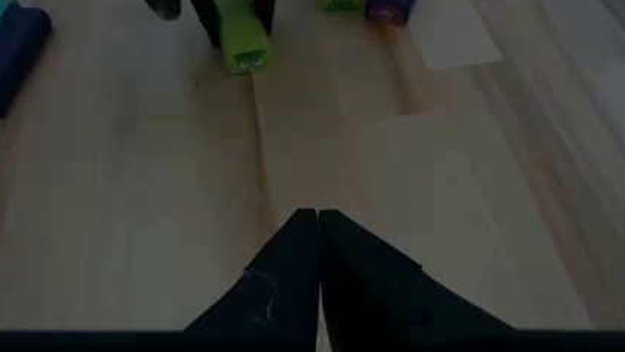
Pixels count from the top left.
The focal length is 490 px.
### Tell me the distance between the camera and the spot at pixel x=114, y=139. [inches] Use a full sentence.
In this image, the depth of the spot at pixel x=114, y=139 is roughly 9.3 inches.

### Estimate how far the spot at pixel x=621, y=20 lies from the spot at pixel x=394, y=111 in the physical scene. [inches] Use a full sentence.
Going straight from the spot at pixel x=394, y=111 to the spot at pixel x=621, y=20 covers 5.6 inches.

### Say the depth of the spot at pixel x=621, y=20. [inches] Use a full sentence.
From the viewpoint of this photo, the spot at pixel x=621, y=20 is 10.8 inches away.

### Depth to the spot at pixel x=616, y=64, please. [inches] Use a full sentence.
Seen from the camera, the spot at pixel x=616, y=64 lies at a depth of 10.1 inches.

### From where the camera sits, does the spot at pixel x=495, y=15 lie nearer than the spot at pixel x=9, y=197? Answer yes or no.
No

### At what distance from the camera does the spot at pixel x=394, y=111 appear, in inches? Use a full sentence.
The spot at pixel x=394, y=111 is at a depth of 9.6 inches.

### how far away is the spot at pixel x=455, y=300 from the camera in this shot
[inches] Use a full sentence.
Seen from the camera, the spot at pixel x=455, y=300 lies at a depth of 2.7 inches.

